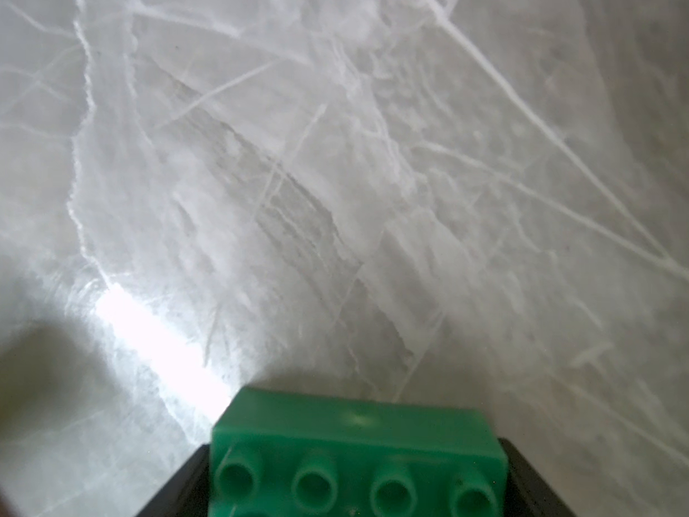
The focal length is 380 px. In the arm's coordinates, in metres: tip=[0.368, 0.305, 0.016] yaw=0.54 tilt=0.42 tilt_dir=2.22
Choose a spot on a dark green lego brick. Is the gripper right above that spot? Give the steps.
Dark green lego brick: at (355, 489)
Going straight down, the gripper lands at: (346, 466)
Error right in the picture ≈ 0.003 m
Error up in the picture ≈ 0.004 m
Picture right, in the arm's axes = (cos(yaw), sin(yaw)) = (cos(0.54), sin(0.54)) = (0.858, 0.514)
Picture up, in the arm's axes = (-sin(yaw), cos(yaw)) = (-0.514, 0.858)
Move = error right × picture right + error up × picture up = 0.003 × (0.858, 0.514) + 0.004 × (-0.514, 0.858) = (0.001, 0.005) m
Target = tip + move = (0.368, 0.305) + (0.001, 0.005) = (0.369, 0.310) m
Length of the move = √(0.001² + 0.005²) = 0.005 m
Lined up (within 0.02 m)? 0.005 < 0.02, so yes
